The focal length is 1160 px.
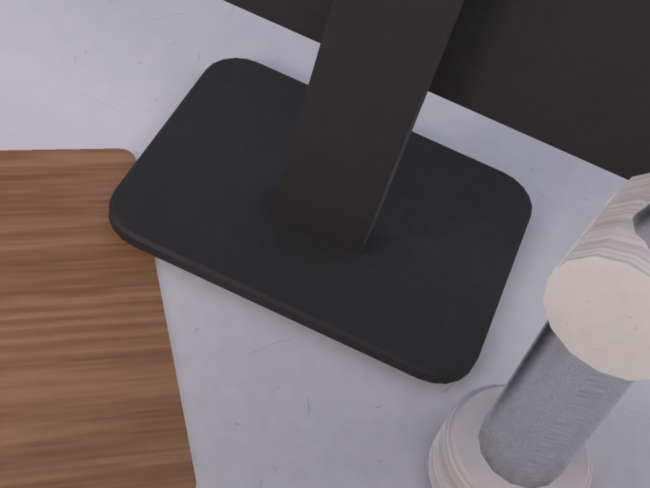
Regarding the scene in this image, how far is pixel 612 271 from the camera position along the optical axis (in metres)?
0.426

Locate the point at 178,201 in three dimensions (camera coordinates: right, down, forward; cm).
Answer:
(-8.2, -2.4, 64.3)

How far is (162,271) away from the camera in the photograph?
0.624 m

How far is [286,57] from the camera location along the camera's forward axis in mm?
757

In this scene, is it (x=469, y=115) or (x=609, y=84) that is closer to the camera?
(x=609, y=84)

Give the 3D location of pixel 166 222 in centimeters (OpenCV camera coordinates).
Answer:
(-8.7, -1.2, 63.2)

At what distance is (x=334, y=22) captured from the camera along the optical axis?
54.5 cm

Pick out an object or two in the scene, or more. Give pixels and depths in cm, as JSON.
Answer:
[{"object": "monitor", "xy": [351, 148], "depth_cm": 59.5}]

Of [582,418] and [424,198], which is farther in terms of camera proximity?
[424,198]

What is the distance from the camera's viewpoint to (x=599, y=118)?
1.835 feet

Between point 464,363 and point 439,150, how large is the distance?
6.24 inches

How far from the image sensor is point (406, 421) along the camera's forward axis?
0.598m

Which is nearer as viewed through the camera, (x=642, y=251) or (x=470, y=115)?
(x=642, y=251)

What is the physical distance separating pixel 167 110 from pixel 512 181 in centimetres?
21.6

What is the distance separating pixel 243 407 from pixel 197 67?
0.813 ft

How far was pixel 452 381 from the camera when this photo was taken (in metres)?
0.617

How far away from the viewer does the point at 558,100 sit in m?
0.561

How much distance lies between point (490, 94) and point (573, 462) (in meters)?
0.185
